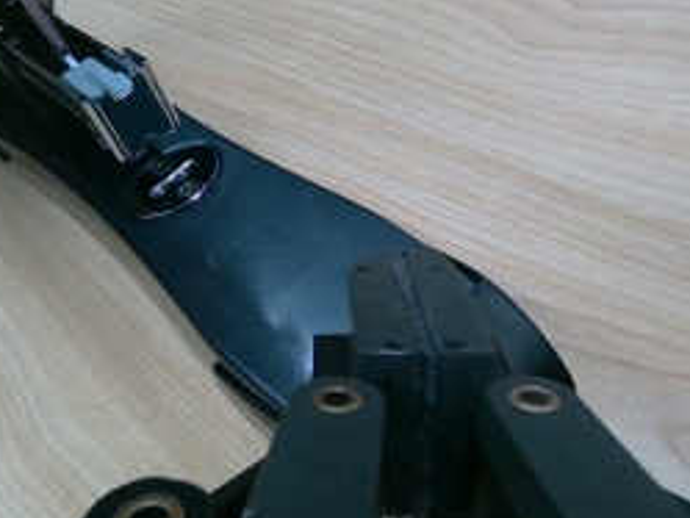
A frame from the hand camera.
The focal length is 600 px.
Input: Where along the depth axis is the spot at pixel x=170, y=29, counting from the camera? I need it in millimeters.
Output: That's 244 millimeters.
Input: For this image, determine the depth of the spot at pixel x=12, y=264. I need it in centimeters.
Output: The spot at pixel x=12, y=264 sits about 17.3 centimeters away.
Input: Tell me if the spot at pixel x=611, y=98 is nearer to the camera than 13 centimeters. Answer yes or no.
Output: No
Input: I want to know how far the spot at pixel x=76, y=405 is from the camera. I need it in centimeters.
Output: Estimated at 13.8 centimeters.
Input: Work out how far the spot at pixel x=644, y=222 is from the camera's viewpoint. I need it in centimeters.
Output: Looks like 13.6 centimeters.
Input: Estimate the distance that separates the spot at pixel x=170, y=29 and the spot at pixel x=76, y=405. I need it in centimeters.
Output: Around 16.5 centimeters.
